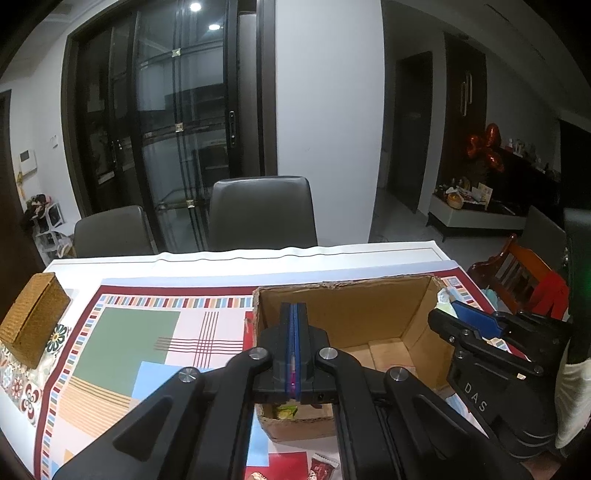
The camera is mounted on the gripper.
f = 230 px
Could you estimate how far the surface at (382,114) is from the camera?
Answer: about 102.6 cm
i need the depth for the surface at (475,199)
Answer: about 178.9 cm
What depth does the camera see the surface at (314,138) at?
Answer: about 110.0 cm
Give me the depth of the surface at (232,372).
Answer: about 7.0 cm
The surface at (341,344) is how far from the camera?
Answer: about 32.2 cm
The surface at (394,226) or the surface at (148,173), which one's closer?
Answer: the surface at (148,173)
